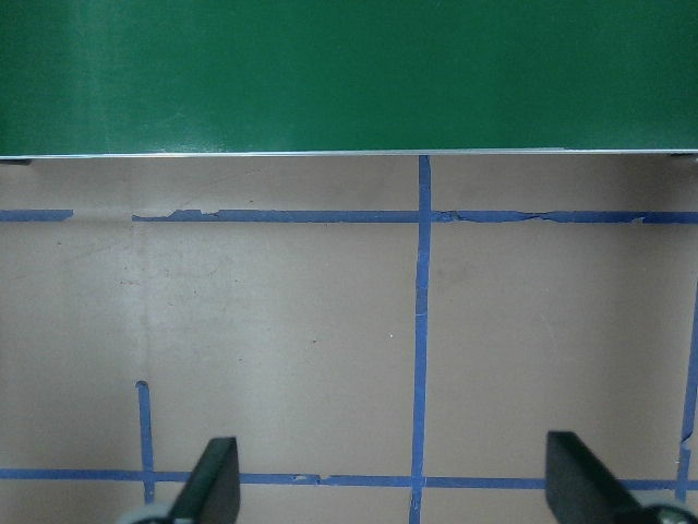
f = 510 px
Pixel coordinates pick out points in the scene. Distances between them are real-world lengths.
Straight-line distance, the point at (302,173) to the point at (412,162): 92 mm.
The estimated depth of the point at (302,173) from the camera is 426 mm.
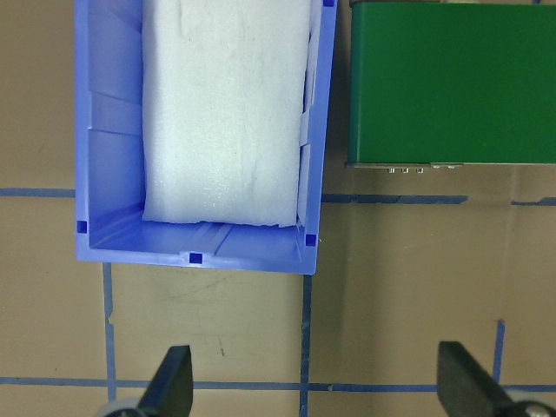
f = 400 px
Straight-line distance, the point at (117,133) to the point at (274,377): 339 mm.
The estimated depth of the point at (274,377) from the camera is 502 mm.
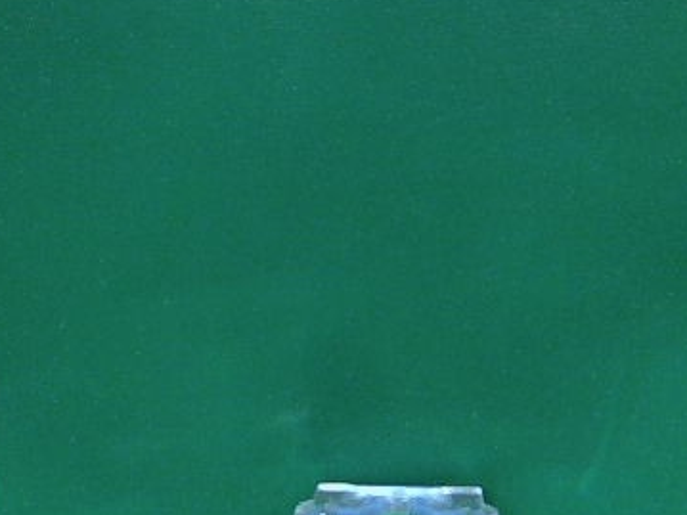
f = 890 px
Straight-line distance, the point at (4,152) to the point at (305,437): 77 mm.
The estimated depth of the point at (406,366) from the camera is 169 mm.
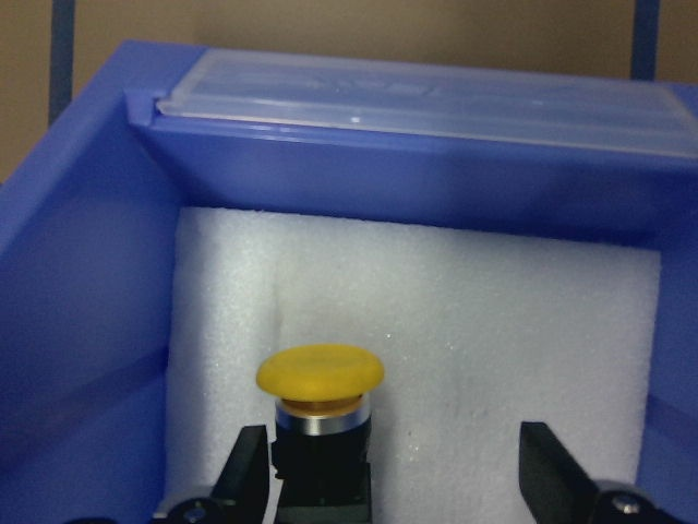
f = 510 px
Straight-line distance, the point at (401,129) to the point at (169,90): 68 mm.
The estimated depth of the point at (401,129) from the camera is 145 mm.
